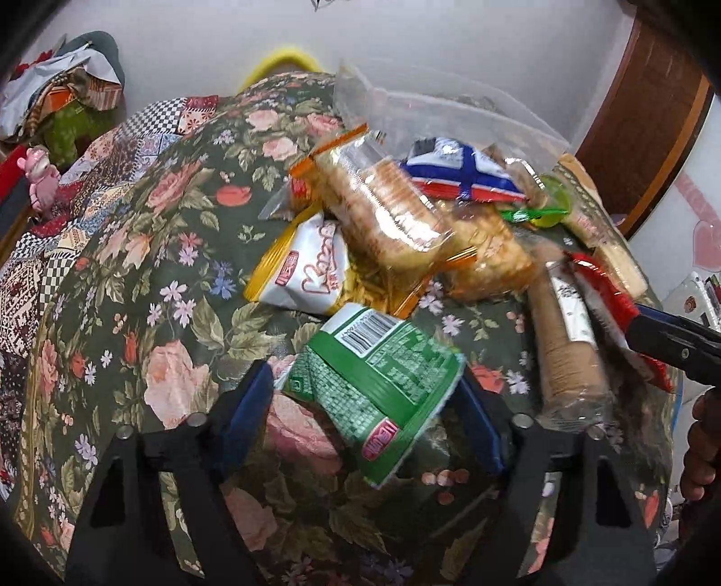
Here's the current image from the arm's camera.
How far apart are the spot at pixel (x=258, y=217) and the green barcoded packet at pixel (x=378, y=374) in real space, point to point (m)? 0.142 m
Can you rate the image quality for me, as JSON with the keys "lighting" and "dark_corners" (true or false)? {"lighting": "indoor, adequately lit", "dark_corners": true}
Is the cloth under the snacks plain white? No, it is dark with a floral pattern.
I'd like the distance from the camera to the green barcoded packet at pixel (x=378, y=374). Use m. 0.096 m
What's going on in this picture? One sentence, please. A gripper's two dark jaws are around a green packet, with a pile of other packaged snacks and a clear plastic container behind it on a dark floral cloth.
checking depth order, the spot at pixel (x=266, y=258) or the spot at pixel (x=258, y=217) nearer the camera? The spot at pixel (x=266, y=258)
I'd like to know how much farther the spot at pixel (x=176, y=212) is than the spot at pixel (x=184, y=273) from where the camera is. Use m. 0.024 m
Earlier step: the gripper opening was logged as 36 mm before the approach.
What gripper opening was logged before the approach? The logged gripper opening was 36 mm.
